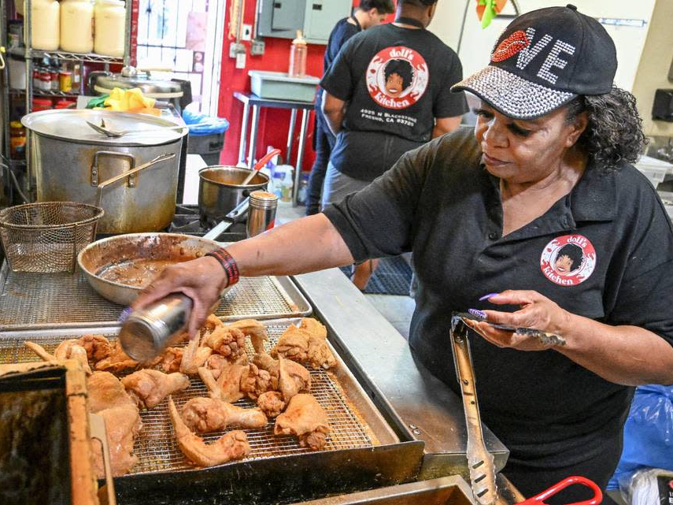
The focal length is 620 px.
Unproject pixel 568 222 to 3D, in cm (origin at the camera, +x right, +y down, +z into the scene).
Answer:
(56, -7, 154)

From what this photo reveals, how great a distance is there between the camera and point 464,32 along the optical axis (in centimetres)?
684

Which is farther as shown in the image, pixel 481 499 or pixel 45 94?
pixel 45 94

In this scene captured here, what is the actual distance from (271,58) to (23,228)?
6.10 metres

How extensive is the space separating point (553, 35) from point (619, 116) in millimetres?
243

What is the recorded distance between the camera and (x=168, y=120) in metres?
2.48

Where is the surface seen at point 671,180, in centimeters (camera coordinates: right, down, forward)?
(294, -64, 566)

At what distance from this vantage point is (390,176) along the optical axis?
180 centimetres

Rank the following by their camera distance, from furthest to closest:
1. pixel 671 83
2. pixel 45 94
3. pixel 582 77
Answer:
pixel 671 83, pixel 45 94, pixel 582 77

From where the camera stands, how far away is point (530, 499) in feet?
3.80

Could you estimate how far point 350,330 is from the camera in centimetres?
176

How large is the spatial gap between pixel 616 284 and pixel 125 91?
2.30m

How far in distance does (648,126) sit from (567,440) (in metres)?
5.02

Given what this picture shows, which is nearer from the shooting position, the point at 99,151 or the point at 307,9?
the point at 99,151

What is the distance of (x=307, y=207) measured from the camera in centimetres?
594

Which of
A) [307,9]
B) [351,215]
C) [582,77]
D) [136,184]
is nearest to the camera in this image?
[582,77]

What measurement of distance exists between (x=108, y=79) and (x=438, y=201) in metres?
2.90

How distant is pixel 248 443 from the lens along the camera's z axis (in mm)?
1256

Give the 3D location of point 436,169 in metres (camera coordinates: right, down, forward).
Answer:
(0.27, -0.23, 1.72)

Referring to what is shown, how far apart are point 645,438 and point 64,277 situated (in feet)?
9.07

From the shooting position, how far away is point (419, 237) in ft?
5.70

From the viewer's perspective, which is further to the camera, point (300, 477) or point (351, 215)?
point (351, 215)

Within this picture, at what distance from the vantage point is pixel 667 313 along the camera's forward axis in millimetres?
1521
